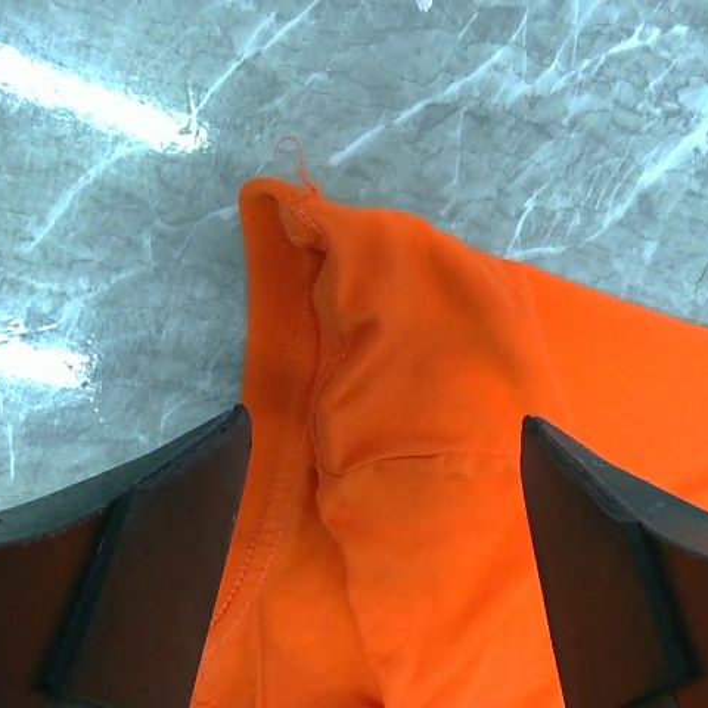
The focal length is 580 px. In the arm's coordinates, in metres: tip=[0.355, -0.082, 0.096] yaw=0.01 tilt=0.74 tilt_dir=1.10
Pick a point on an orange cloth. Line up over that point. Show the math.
Orange cloth: pixel (381, 586)
Spot straight below the gripper: (312, 358)
Offset right in the image ≈ 0.029 m
Offset up in the image ≈ -0.108 m
Image right, in the arm's axes = (cos(yaw), sin(yaw)) = (cos(0.01), sin(0.01)) = (1.000, 0.010)
Image up, in the arm's axes = (-sin(yaw), cos(yaw)) = (-0.010, 1.000)
Move = offset right × image right + offset up × image up = 0.029 × (1.000, 0.010) + (-0.108) × (-0.010, 1.000) = (0.030, -0.108) m
Goal = tip + move = (0.355, -0.082) + (0.030, -0.108) = (0.385, -0.190) m
Distance to move = √(0.030² + (-0.108)²) = 0.112 m
Lined up before the move (within 0.02 m)? 0.112 ≥ 0.02, so no
